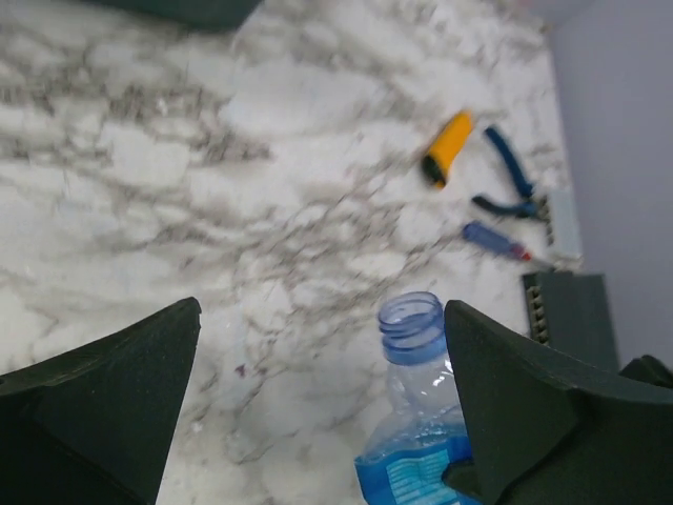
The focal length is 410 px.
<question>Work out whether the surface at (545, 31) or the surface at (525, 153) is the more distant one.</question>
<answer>the surface at (545, 31)</answer>
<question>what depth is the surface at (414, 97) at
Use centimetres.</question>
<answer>46.8 cm</answer>
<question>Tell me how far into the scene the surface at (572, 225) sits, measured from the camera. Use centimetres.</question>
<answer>60.9 cm</answer>
